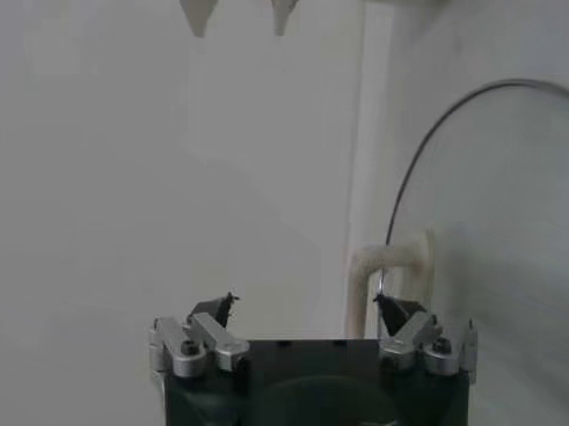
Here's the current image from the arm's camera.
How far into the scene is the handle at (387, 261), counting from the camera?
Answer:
224mm
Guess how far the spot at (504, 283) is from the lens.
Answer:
195mm
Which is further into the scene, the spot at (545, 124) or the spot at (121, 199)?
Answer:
The spot at (121, 199)
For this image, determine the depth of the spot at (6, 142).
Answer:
529mm
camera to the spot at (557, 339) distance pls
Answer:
163mm
